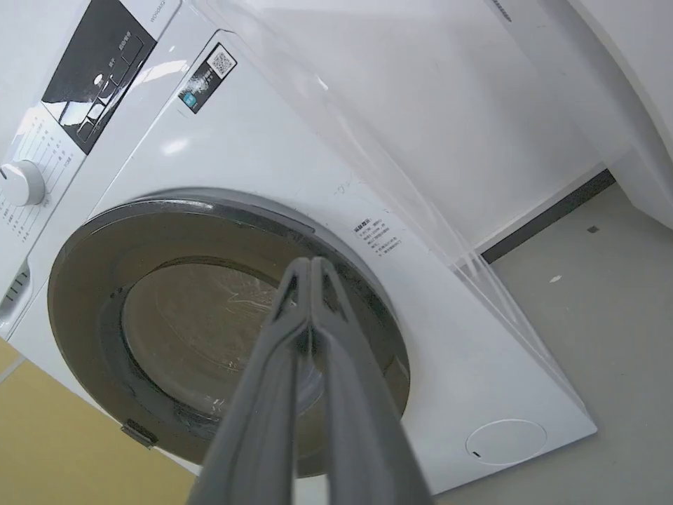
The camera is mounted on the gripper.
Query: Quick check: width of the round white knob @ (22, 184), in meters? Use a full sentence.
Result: The real-world width of the round white knob @ (22, 184) is close to 0.055m.
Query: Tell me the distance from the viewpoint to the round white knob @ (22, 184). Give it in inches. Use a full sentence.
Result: The round white knob @ (22, 184) lies at roughly 16.9in from the camera.
